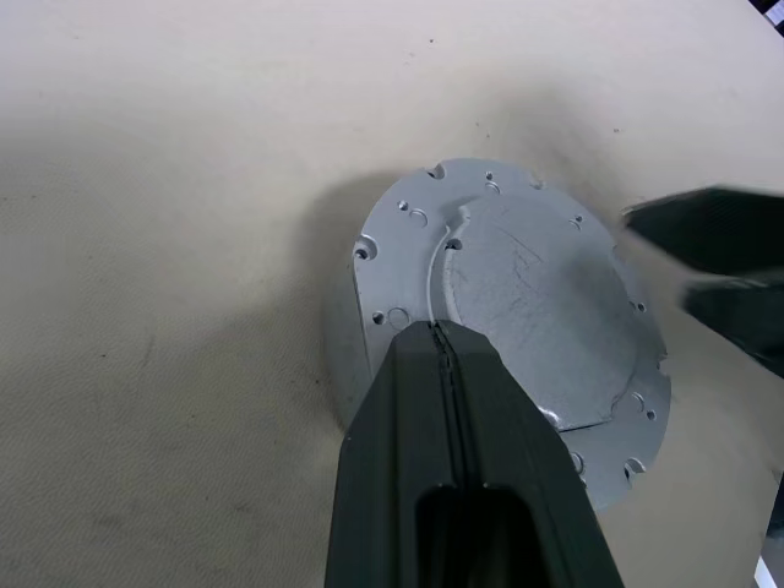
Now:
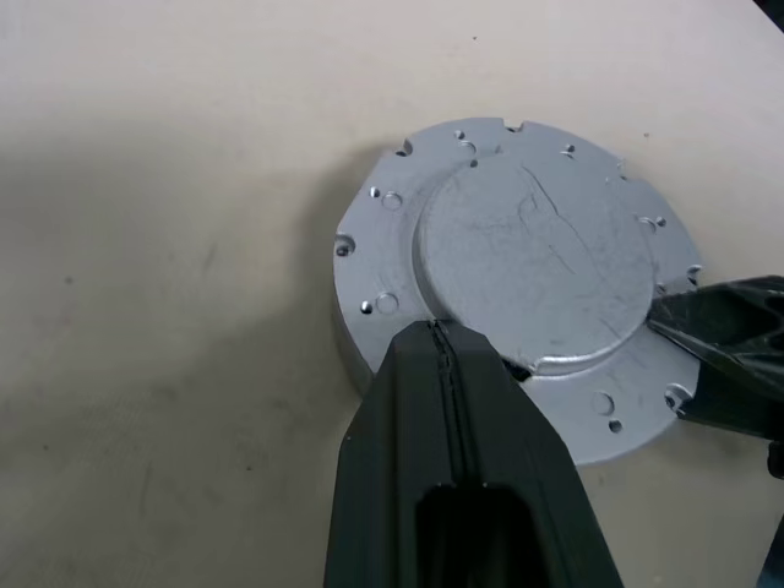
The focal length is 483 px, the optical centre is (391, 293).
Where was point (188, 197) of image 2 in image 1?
[112, 278]
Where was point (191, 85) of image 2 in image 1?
[107, 138]
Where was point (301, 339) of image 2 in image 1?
[254, 430]
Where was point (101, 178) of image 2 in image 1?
[5, 269]
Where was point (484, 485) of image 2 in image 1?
on the gripper
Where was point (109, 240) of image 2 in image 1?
[22, 345]
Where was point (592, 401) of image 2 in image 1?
hidden
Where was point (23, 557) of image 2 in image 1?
out of view
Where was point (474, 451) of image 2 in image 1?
on the gripper
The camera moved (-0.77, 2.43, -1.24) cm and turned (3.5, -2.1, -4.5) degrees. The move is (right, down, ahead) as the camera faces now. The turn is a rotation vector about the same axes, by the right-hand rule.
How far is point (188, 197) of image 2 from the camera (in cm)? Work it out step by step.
In image 1: (112, 278)
Lens distortion: small
With the camera's turn undone = (112, 278) rotated by (-3.5, 2.1, 4.5) degrees = (136, 287)
Disparity in y = 287 - 197 = 90 px
Pixels from centre = 287 - 293 = -6 px
Depth = (focal length * move down - pixels from centre * move ahead) / disparity = (483 * 2.43 - (-6) * (-1.24)) / 90 = (1173.69 - 7.44) / 90 = 1166.25 / 90 = 13.0 cm
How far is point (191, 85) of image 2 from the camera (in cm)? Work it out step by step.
In image 1: (107, 138)
Lens distortion: small
With the camera's turn undone = (107, 138) rotated by (-3.5, 2.1, 4.5) degrees = (147, 153)
Disparity in y = 153 - 85 = 68 px
Pixels from centre = 153 - 293 = -140 px
Depth = (focal length * move down - pixels from centre * move ahead) / disparity = (483 * 2.43 - (-140) * (-1.24)) / 68 = (1173.69 - 173.6) / 68 = 1000.09 / 68 = 14.7 cm
